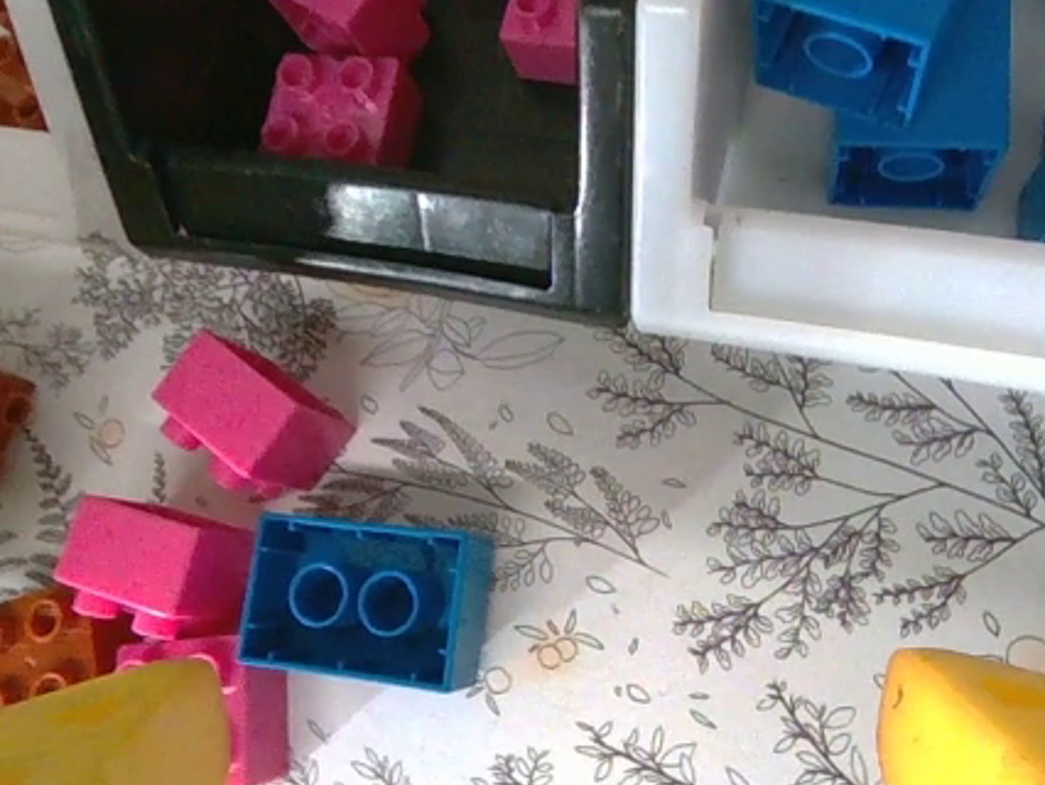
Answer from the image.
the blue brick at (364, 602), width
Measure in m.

0.031 m.

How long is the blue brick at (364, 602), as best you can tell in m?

0.051 m.

